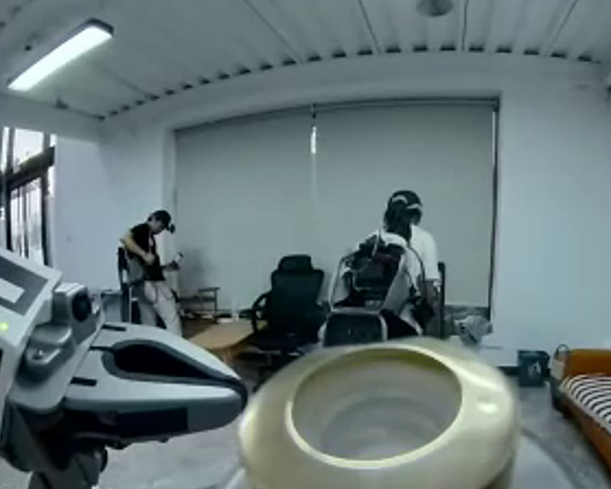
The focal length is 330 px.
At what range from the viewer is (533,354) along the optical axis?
2342mm

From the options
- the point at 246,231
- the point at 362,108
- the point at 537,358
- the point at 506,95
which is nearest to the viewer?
the point at 537,358

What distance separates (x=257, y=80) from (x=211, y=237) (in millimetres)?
1791

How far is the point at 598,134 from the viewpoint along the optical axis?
2278mm

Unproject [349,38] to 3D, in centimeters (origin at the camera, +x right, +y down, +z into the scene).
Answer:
(29.6, -182.3, 282.0)

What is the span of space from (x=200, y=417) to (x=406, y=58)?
3.513 metres

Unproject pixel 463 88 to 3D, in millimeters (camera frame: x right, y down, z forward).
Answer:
(1356, -1507, 2799)

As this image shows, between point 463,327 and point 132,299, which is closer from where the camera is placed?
point 463,327

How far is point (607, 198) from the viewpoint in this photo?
7.291ft

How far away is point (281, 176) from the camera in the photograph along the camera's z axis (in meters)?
3.701

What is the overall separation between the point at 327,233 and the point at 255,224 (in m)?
0.846

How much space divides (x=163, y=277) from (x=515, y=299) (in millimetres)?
3443

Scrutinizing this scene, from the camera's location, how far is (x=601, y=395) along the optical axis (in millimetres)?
1253

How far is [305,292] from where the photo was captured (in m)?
3.222

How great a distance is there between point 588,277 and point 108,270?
18.866 feet

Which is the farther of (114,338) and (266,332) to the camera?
(266,332)

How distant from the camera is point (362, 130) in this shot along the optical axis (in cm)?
337.0

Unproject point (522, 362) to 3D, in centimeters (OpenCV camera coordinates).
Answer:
(190.0, 100.8, 237.0)

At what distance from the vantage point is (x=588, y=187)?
2.315 meters

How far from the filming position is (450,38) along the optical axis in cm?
257.9

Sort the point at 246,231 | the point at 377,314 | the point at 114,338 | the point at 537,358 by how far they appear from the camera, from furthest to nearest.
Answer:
the point at 246,231 > the point at 537,358 > the point at 377,314 > the point at 114,338

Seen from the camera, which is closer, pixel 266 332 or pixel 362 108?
pixel 266 332

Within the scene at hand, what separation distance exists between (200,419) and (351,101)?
3.586m
